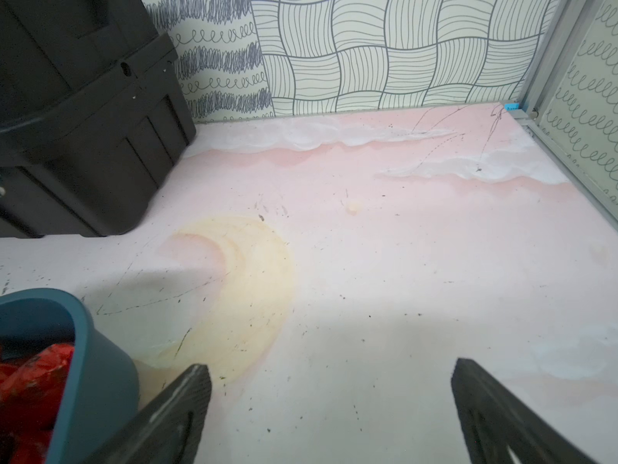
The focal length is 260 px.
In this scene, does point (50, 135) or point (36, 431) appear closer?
point (36, 431)

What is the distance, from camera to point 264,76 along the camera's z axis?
1.255 ft

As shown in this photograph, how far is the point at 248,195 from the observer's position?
285mm

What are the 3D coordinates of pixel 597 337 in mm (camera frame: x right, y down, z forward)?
(186, 63, 154)

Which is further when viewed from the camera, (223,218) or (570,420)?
(223,218)

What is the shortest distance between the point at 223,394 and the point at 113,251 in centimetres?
17.5

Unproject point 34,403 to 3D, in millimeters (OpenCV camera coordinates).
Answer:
(-124, 72, 129)

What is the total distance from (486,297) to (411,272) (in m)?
0.05

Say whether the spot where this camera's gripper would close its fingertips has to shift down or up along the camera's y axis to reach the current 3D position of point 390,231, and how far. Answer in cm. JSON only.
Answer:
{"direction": "up", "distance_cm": 4.9}

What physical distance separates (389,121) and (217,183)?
23.5cm

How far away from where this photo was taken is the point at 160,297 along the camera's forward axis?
218 millimetres

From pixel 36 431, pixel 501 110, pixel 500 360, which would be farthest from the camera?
pixel 501 110

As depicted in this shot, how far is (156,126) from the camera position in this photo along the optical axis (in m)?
0.29

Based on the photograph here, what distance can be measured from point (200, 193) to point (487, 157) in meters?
0.32

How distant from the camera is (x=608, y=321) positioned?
0.520 ft

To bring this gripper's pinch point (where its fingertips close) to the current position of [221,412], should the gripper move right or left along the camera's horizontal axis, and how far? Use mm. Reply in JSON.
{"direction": "left", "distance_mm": 60}

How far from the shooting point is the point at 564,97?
0.33 meters

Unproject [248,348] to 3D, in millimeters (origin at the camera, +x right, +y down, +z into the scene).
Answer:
(-41, 74, 183)

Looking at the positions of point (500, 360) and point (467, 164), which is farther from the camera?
point (467, 164)

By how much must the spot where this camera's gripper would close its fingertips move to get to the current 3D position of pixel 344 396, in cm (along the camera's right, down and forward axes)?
(1.4, 4.3, 6.1)

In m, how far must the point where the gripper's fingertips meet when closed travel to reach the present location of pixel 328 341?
0.09

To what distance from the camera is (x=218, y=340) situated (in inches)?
7.44

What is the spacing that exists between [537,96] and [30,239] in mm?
645

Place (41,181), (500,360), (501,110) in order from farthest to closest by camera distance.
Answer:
(501,110) → (41,181) → (500,360)

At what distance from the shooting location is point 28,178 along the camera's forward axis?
0.20m

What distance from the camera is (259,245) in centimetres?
23.9

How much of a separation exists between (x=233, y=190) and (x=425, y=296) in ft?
0.71
